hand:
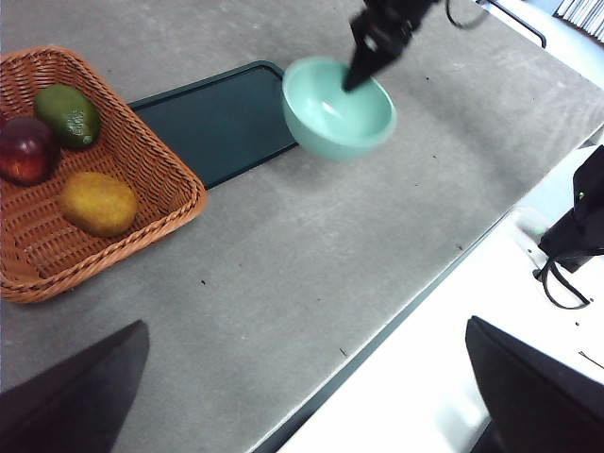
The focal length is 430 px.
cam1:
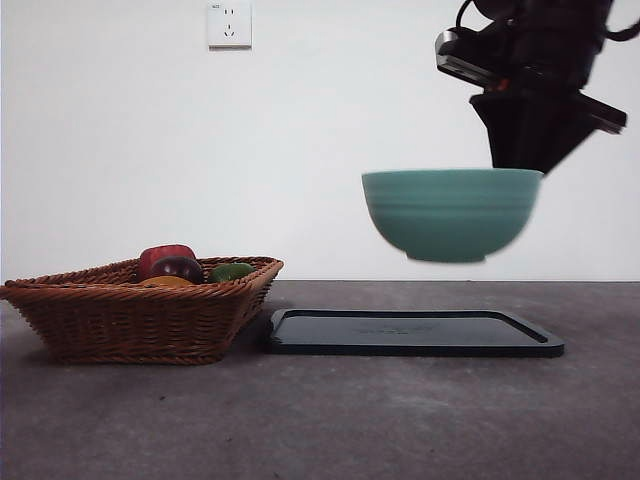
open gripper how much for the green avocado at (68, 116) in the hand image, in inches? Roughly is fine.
2 inches

